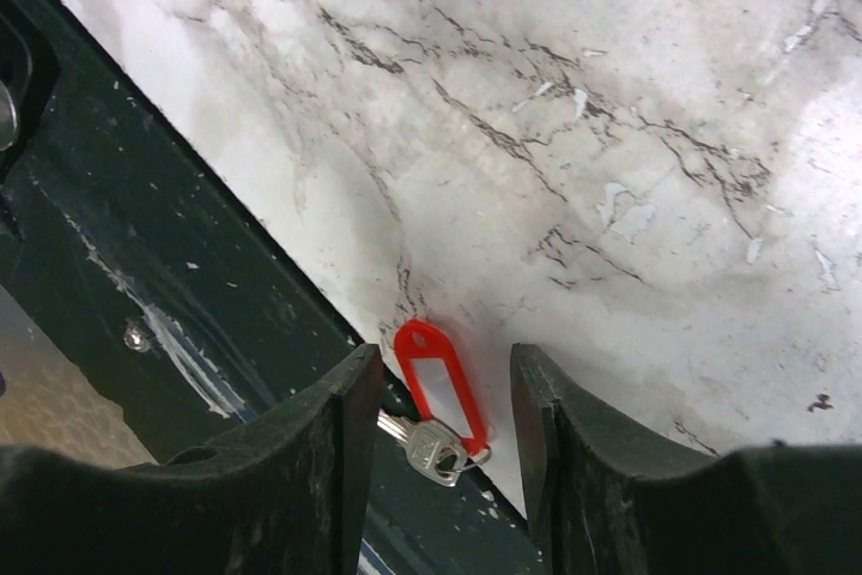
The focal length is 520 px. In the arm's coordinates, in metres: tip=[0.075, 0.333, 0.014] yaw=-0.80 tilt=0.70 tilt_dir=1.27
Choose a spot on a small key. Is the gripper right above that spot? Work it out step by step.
Small key: pixel (425, 446)
Going straight down, the gripper lands at: (460, 343)
Error right in the picture ≈ -0.012 m
Error up in the picture ≈ -0.037 m
Picture right, in the arm's axes = (cos(yaw), sin(yaw)) = (cos(-0.80), sin(-0.80)) = (0.697, -0.717)
Picture up, in the arm's axes = (-sin(yaw), cos(yaw)) = (0.717, 0.697)
Move = error right * picture right + error up * picture up = -0.012 * (0.697, -0.717) + (-0.037) * (0.717, 0.697) = (-0.035, -0.017) m
New position = tip + move = (0.075, 0.333) + (-0.035, -0.017) = (0.040, 0.316) m
Length of the move = sqrt((-0.035)^2 + (-0.017)^2) = 0.039 m
Lined up (within 0.02 m)? 0.039 >= 0.02, so no
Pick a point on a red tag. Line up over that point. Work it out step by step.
Red tag: pixel (439, 386)
Going straight down, the gripper lands at: (460, 343)
Error right in the picture ≈ -0.007 m
Error up in the picture ≈ -0.016 m
Picture right, in the arm's axes = (cos(yaw), sin(yaw)) = (cos(-0.80), sin(-0.80)) = (0.697, -0.717)
Picture up, in the arm's axes = (-sin(yaw), cos(yaw)) = (0.717, 0.697)
Move = error right * picture right + error up * picture up = -0.007 * (0.697, -0.717) + (-0.016) * (0.717, 0.697) = (-0.016, -0.006) m
New position = tip + move = (0.075, 0.333) + (-0.016, -0.006) = (0.059, 0.327) m
Length of the move = sqrt((-0.016)^2 + (-0.006)^2) = 0.017 m
Lined up to begin with (within 0.02 m)? 0.017 < 0.02, so yes
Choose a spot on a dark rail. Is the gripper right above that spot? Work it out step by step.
Dark rail: pixel (200, 301)
Going straight down, the gripper lands at: (460, 343)
Error right in the picture ≈ -0.105 m
Error up in the picture ≈ 0.001 m
Picture right, in the arm's axes = (cos(yaw), sin(yaw)) = (cos(-0.80), sin(-0.80)) = (0.697, -0.717)
Picture up, in the arm's axes = (-sin(yaw), cos(yaw)) = (0.717, 0.697)
Move = error right * picture right + error up * picture up = -0.105 * (0.697, -0.717) + 0.001 * (0.717, 0.697) = (-0.072, 0.076) m
New position = tip + move = (0.075, 0.333) + (-0.072, 0.076) = (0.003, 0.409) m
Length of the move = sqrt((-0.072)^2 + 0.076^2) = 0.105 m
Lined up (within 0.02 m)? 0.105 >= 0.02, so no
